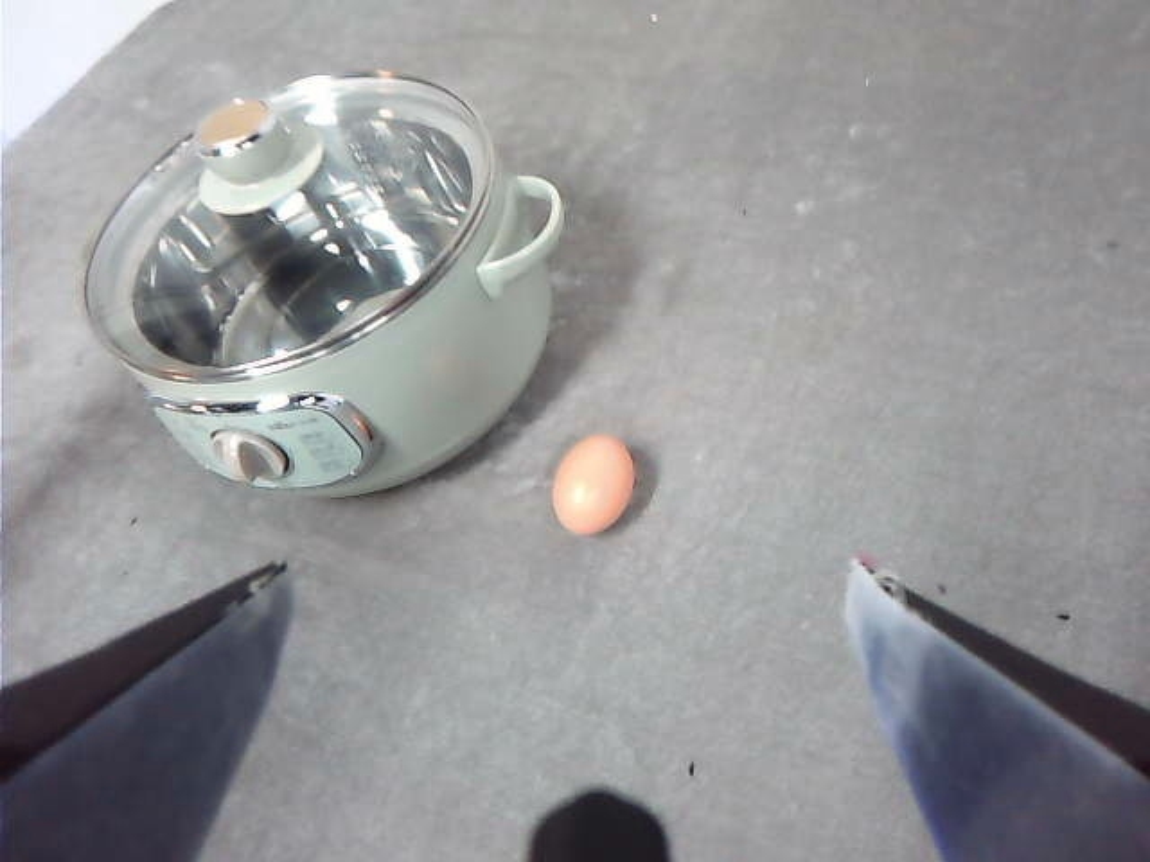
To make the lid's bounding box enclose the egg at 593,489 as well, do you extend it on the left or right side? right
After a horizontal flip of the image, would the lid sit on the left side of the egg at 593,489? no
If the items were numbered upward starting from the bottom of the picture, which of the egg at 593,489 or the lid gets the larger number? the lid
